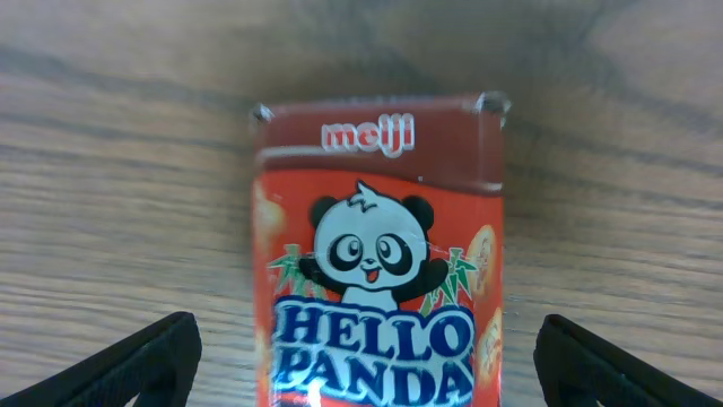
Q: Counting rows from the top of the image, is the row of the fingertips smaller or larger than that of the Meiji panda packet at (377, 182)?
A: Larger
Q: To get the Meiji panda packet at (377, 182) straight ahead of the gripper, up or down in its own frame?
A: up
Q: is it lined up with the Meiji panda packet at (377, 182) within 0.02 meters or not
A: No
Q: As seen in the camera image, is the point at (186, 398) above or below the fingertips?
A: Below
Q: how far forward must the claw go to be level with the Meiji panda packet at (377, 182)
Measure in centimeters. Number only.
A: 1.4
